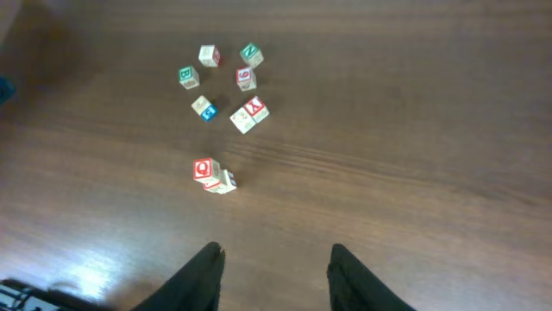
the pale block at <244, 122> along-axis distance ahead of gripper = 40.0 centimetres
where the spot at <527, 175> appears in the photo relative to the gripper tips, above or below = above
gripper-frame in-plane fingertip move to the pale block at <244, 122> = left: 5.4 centimetres, down: 8.2 centimetres
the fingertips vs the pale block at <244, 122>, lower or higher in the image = lower
